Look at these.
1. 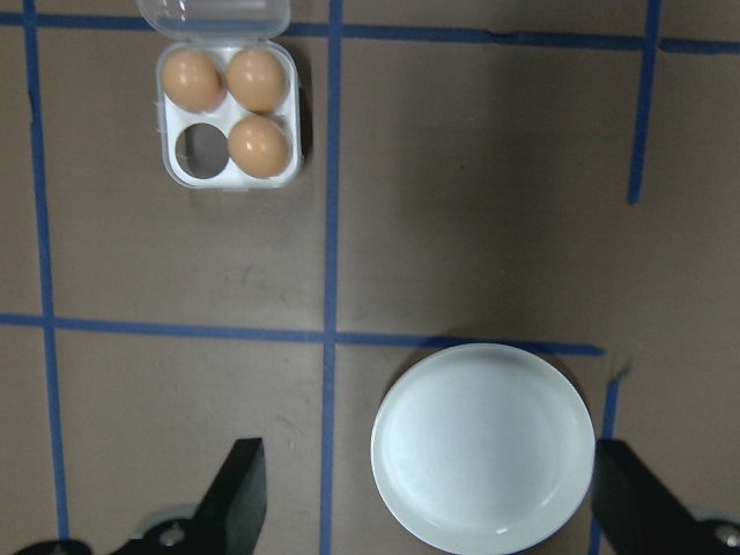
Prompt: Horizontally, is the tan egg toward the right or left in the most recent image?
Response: left

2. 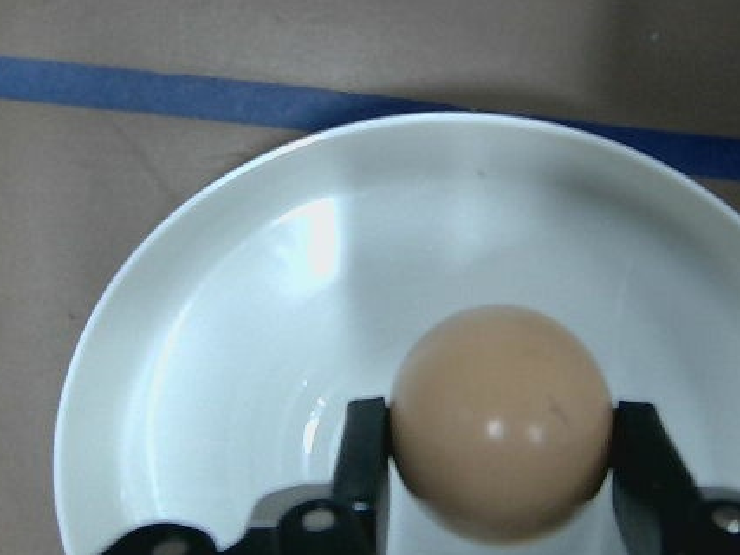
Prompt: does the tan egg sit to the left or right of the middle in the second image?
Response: right

